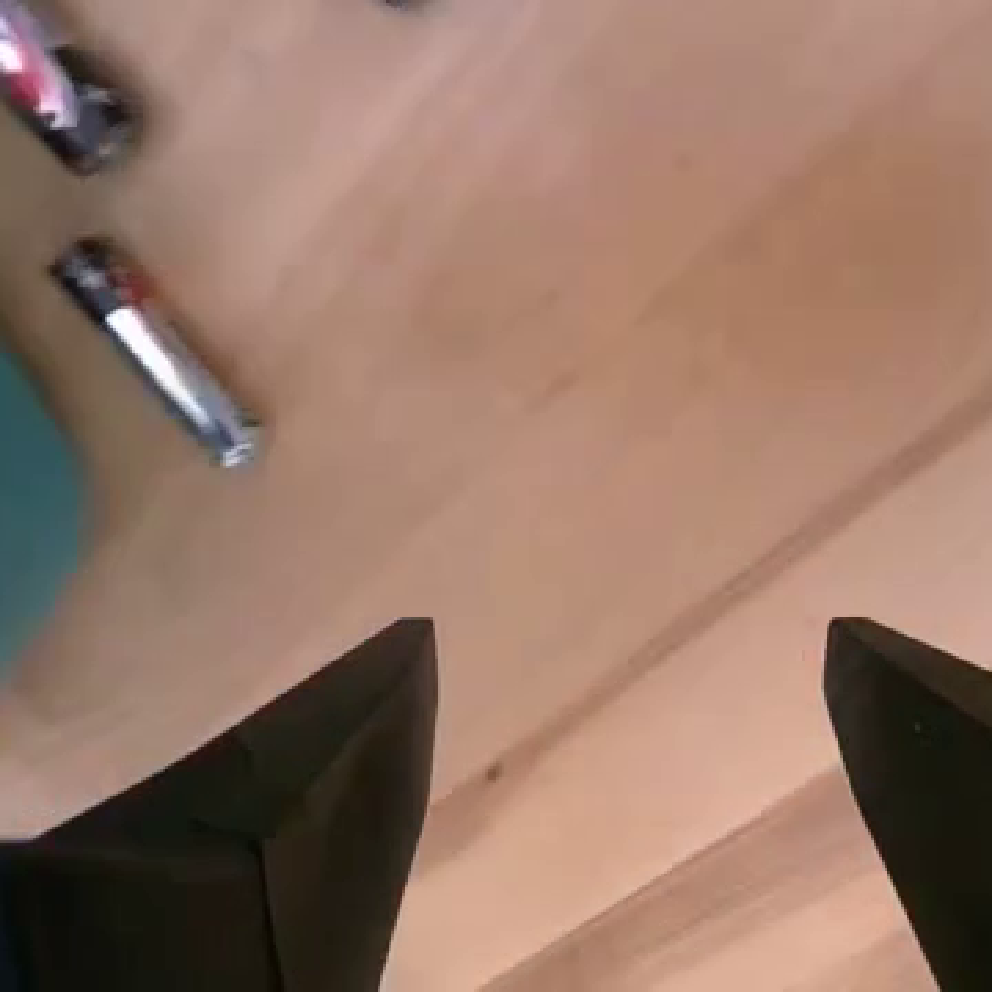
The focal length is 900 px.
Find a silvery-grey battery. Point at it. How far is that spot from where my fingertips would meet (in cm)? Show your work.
Where the fingertips would meet: pixel (630, 660), depth ≈ 11.0 cm
Silvery-grey battery: pixel (95, 271), depth ≈ 14.2 cm
Forward = object depth − fingertip depth = 14.2 − 11.0 = 3.2 cm
Right of the fingertips ≈ -8.3 cm
Down from the fingertips ≈ -5.6 cm
Distance = √(forward² + right² + down²) = √(3.2² + (-8.3)² + (-5.6)²) = 10.5 cm
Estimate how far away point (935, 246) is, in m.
0.134
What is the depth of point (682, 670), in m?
0.172
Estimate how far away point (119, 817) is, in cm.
6.1
